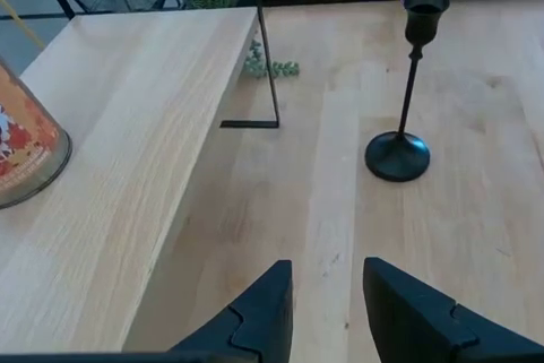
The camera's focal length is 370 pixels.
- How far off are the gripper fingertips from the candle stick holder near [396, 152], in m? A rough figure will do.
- 0.31m
